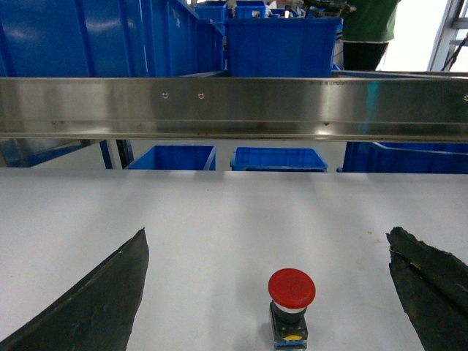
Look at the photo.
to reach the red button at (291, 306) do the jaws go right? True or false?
true
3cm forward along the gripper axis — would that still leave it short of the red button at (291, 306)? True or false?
true
